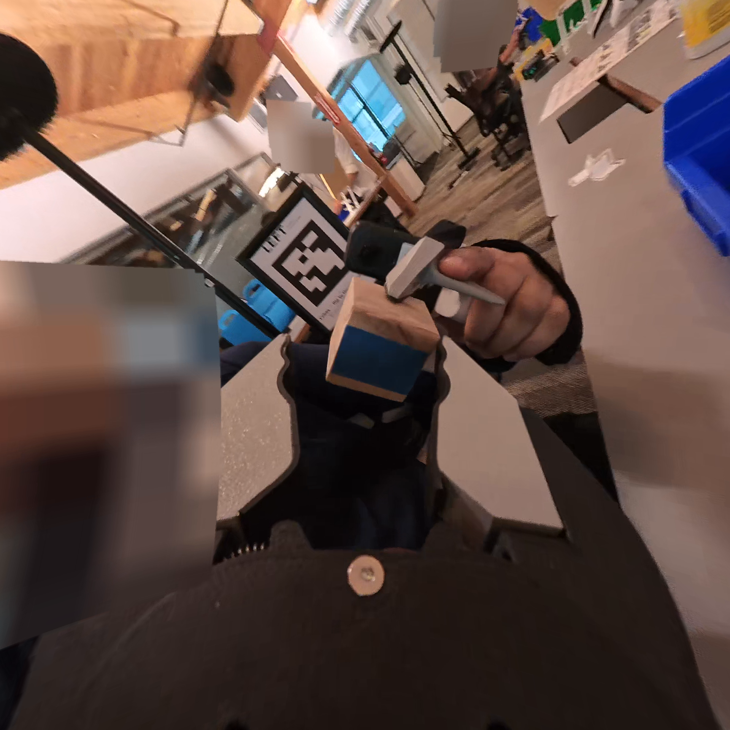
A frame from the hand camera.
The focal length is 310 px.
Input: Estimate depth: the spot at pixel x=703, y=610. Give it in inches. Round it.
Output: 6 in
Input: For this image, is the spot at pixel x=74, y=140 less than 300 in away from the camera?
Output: Yep
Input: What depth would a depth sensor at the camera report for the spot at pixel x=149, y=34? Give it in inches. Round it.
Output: 105 in
